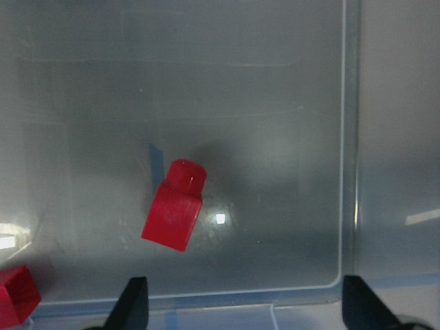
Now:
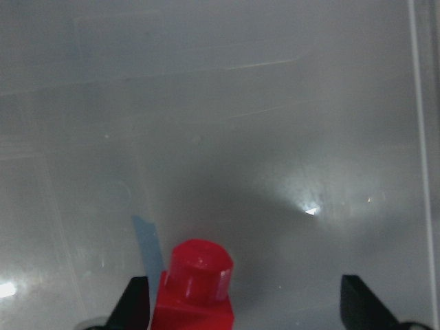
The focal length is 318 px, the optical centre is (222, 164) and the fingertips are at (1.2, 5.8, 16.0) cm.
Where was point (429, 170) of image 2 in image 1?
[346, 153]
